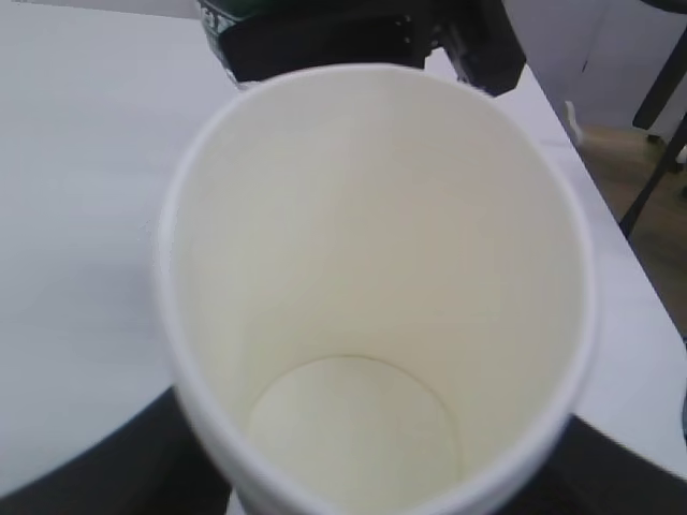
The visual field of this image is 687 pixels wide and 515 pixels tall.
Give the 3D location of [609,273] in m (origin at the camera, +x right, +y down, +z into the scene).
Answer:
(0.143, 0.018, 0.286)

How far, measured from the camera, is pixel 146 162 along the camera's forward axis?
328 mm

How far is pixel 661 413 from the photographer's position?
0.221 metres

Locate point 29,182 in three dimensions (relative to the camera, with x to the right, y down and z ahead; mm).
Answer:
(-176, -32, 298)

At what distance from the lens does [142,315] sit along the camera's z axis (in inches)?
9.18

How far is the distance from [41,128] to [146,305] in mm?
182

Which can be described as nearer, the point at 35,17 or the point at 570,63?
the point at 35,17

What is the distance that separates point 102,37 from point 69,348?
356 mm

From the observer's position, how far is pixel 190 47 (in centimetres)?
47.6

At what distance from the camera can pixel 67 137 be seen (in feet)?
1.114

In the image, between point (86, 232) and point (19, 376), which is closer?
point (19, 376)

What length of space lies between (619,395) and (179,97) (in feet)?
1.135

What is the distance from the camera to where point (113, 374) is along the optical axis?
208 millimetres

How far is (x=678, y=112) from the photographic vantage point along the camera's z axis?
5.102 ft

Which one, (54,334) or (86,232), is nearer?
(54,334)

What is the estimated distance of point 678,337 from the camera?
255 millimetres

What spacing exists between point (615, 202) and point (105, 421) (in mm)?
1425

